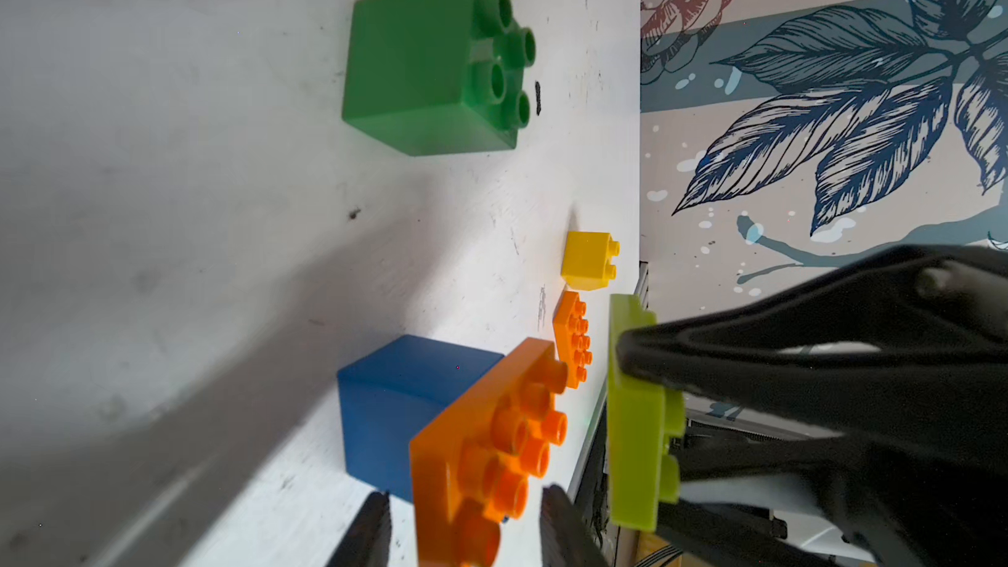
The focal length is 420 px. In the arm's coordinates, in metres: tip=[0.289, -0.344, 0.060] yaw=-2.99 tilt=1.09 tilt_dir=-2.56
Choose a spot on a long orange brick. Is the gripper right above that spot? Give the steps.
Long orange brick: at (474, 459)
Where the gripper would land: (462, 505)
Error right in the picture ~ -0.007 m, ignoring height (the point only appears right of the landing spot because of the viewpoint)
Error up in the picture ~ 0.015 m
Picture right, in the arm's axes = (cos(yaw), sin(yaw)) = (cos(-2.99), sin(-2.99)) = (-0.989, -0.151)
Picture up, in the arm's axes = (-sin(yaw), cos(yaw)) = (0.151, -0.989)
Move = error right * picture right + error up * picture up = -0.007 * (-0.989, -0.151) + 0.015 * (0.151, -0.989) = (0.009, -0.014) m
Target = tip + move = (0.289, -0.344) + (0.009, -0.014) = (0.298, -0.358) m
Distance to move = sqrt(0.009**2 + (-0.014)**2) = 0.017 m
Lined up (within 0.02 m)? 0.017 < 0.02, so yes
